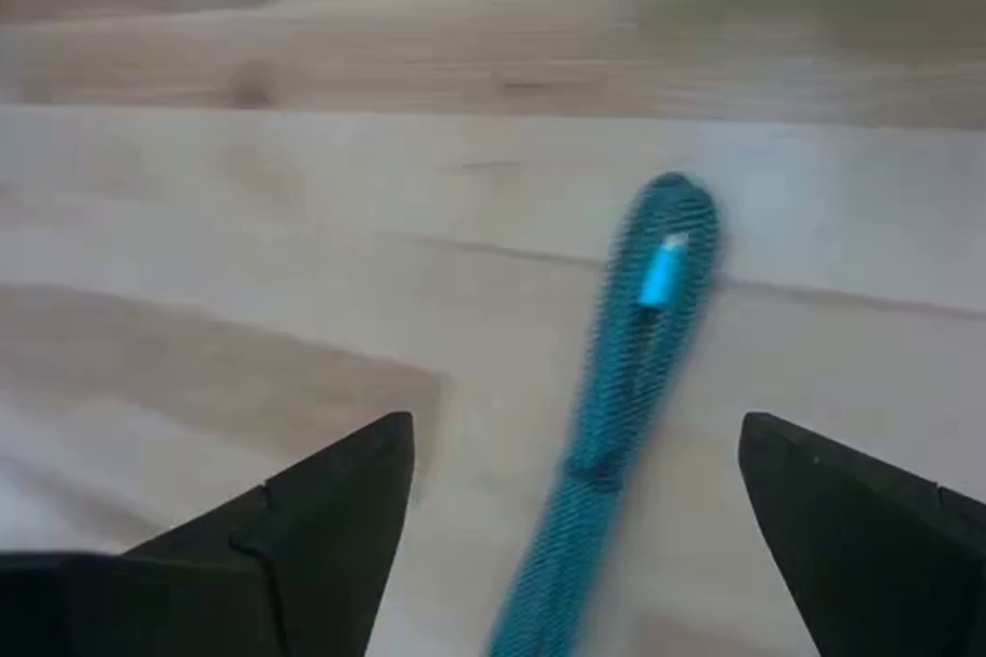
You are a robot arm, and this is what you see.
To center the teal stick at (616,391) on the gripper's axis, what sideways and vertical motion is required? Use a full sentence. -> To center the teal stick at (616,391) on the tool axis, the gripper moves 1.6 centimetres right and 2.1 centimetres down.
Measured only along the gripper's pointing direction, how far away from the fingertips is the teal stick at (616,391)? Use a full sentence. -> The gripper's remaining advance to be level with the teal stick at (616,391) is 5.9 centimetres.
